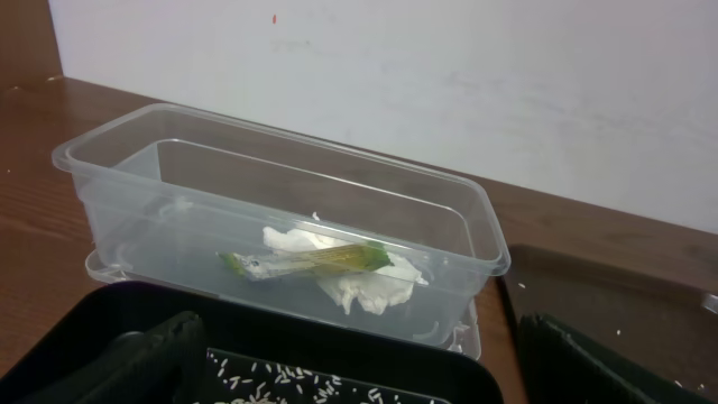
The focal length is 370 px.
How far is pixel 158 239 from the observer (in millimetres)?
263

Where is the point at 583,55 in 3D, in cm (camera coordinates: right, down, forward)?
(32.0, -21.3, 52.1)

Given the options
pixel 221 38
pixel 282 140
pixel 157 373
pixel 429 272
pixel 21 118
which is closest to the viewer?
pixel 157 373

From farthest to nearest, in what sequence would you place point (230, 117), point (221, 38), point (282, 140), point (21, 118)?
point (230, 117) → point (221, 38) → point (21, 118) → point (282, 140)

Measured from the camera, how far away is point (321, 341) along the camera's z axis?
0.252 meters

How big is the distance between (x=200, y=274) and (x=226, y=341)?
5.6cm

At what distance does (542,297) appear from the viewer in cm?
38.2

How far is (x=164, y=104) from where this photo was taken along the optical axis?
33.4cm

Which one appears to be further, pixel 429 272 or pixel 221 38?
pixel 221 38

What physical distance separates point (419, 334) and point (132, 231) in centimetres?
23.1

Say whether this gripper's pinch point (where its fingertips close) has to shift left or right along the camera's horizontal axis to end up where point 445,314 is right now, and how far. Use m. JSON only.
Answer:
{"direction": "right", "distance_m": 0.065}

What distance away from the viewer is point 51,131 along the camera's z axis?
0.457 m

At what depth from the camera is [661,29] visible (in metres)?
0.497

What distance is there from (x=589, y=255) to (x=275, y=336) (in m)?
0.433

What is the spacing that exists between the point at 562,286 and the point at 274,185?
335 mm

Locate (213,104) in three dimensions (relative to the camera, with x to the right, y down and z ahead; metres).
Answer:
(-0.251, -0.166, 0.615)

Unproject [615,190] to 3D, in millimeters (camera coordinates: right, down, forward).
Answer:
(430, -22, 613)

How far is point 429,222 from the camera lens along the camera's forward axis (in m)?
0.369

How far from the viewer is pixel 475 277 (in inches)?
9.83

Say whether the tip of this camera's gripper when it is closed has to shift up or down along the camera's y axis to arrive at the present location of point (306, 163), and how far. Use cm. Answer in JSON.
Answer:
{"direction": "up", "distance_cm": 7.2}

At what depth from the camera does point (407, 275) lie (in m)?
0.255

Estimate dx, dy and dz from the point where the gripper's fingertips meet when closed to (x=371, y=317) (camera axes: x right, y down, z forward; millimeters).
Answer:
(9, 55, 188)

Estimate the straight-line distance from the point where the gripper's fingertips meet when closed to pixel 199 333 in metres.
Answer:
0.042

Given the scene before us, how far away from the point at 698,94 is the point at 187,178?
0.700 metres

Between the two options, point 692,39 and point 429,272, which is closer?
point 429,272

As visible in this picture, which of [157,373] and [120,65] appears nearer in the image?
[157,373]

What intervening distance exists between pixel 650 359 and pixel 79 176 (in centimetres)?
49.5
